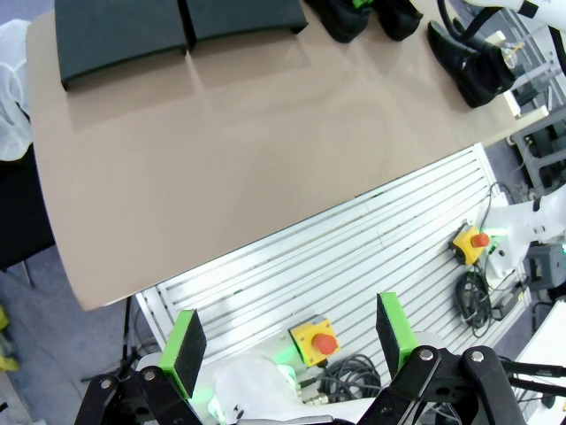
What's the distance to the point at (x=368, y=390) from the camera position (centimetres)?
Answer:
62.9 centimetres
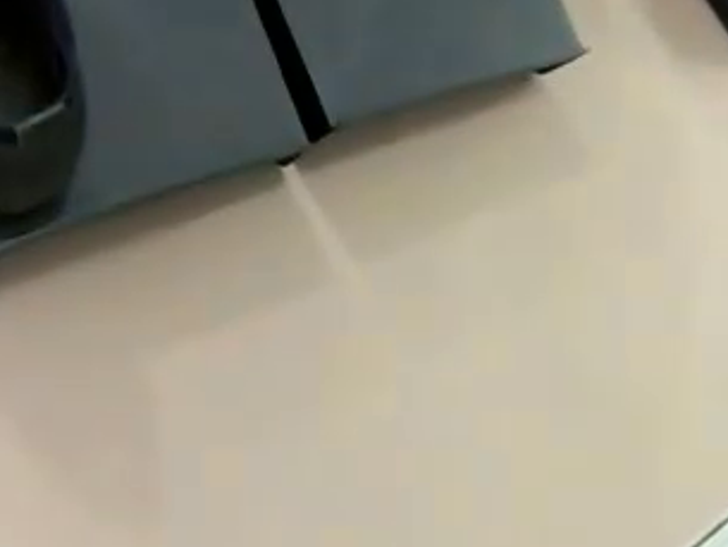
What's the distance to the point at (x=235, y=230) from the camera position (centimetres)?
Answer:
52.6 centimetres
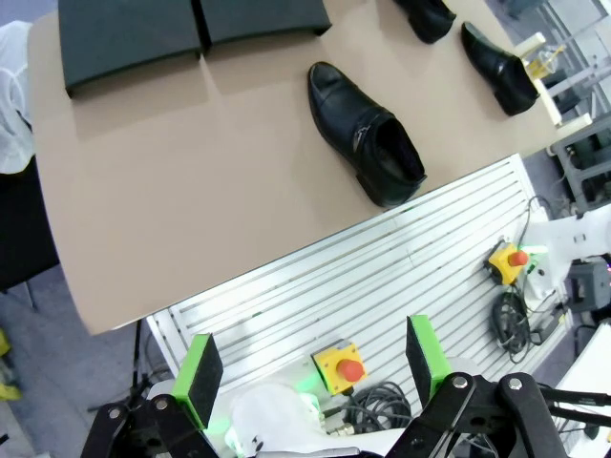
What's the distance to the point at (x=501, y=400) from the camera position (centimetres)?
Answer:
8.5 centimetres
